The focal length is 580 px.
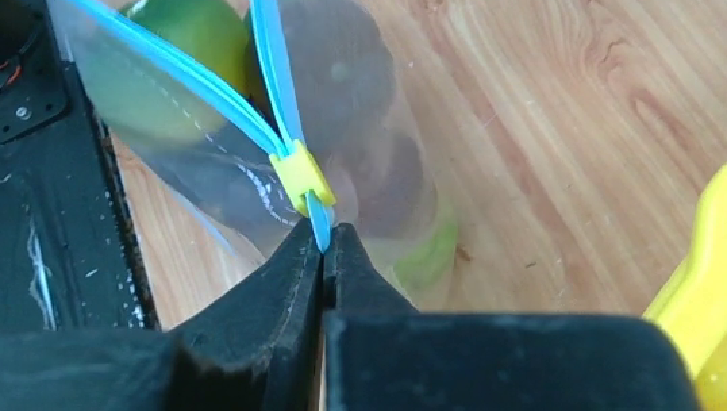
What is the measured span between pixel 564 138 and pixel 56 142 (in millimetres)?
389

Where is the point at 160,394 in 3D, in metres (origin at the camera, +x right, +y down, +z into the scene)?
(-0.013, 0.012, 0.037)

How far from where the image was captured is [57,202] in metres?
0.443

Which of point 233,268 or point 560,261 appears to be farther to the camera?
point 233,268

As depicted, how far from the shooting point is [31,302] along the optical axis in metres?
0.421

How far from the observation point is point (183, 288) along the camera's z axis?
0.406 m

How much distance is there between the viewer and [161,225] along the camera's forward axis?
42.4 centimetres

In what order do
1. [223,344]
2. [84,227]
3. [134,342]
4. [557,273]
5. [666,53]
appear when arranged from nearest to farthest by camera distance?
[134,342]
[223,344]
[557,273]
[666,53]
[84,227]

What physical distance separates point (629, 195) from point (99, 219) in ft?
1.224

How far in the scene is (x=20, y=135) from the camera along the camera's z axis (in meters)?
0.465

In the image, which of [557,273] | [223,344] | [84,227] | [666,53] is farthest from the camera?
[84,227]

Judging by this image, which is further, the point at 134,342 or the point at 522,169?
the point at 522,169

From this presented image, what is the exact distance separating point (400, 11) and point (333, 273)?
1.227 ft

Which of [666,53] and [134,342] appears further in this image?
[666,53]

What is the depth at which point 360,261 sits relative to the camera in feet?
0.366

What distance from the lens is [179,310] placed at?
40.2 centimetres

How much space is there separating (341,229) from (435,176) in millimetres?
271

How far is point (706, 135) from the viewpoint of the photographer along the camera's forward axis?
14.63 inches

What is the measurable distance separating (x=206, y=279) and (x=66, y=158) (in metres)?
0.161

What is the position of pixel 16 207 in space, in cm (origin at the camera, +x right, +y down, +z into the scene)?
(-27.1, 0.1, 44.7)

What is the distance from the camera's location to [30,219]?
44.1 centimetres

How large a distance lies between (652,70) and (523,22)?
0.308 ft

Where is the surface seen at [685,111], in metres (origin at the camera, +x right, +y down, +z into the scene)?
(0.211, -0.062, 0.379)
